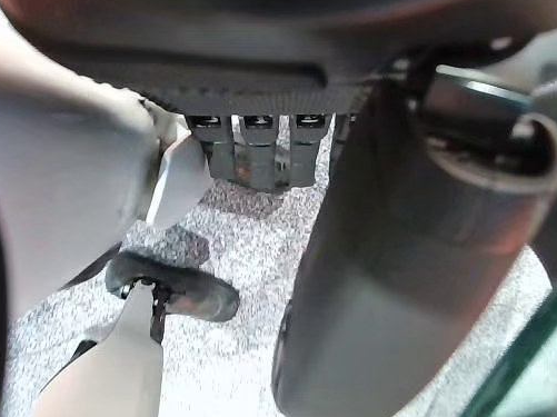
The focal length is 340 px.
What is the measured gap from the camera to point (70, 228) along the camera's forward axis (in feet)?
0.342

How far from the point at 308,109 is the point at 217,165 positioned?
0.089 metres

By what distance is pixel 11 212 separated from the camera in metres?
0.082

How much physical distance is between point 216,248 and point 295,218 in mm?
131

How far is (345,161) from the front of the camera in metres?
0.065

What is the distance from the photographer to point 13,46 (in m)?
0.082

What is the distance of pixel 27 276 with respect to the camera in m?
0.093

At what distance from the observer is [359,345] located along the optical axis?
71 mm

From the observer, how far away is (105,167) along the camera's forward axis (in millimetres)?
112

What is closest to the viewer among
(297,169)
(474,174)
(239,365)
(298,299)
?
(474,174)

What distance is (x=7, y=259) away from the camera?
0.274 feet

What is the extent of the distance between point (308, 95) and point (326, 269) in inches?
1.40

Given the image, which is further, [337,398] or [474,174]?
[337,398]

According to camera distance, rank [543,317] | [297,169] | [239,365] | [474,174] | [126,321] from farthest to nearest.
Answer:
1. [239,365]
2. [126,321]
3. [297,169]
4. [543,317]
5. [474,174]

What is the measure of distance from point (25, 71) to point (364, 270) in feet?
0.304

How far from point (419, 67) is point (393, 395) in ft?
0.231

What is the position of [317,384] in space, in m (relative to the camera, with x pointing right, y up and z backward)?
(0.009, -0.041, -0.080)

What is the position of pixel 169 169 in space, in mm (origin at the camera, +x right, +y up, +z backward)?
(-47, 17, -146)

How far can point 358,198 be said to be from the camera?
0.201ft

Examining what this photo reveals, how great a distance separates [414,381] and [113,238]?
0.389 ft

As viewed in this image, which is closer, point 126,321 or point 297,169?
point 297,169

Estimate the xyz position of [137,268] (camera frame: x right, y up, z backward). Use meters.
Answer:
(-0.202, -0.087, -0.483)

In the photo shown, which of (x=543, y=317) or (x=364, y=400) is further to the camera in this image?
(x=543, y=317)
